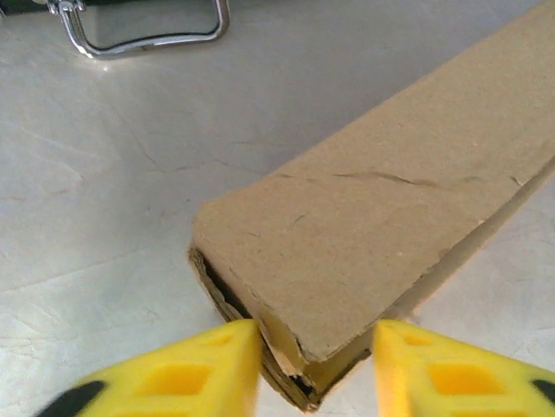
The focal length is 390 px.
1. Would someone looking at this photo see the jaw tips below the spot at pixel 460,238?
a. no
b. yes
b. yes
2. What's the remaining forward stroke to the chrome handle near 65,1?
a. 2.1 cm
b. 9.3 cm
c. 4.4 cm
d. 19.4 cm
d. 19.4 cm
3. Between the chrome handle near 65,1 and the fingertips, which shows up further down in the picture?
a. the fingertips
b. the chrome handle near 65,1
a. the fingertips
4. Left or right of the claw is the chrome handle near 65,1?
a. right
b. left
b. left
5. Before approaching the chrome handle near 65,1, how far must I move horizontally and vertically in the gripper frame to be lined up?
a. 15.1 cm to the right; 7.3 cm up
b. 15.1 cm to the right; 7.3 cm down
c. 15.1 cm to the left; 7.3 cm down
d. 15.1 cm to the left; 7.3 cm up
d. 15.1 cm to the left; 7.3 cm up
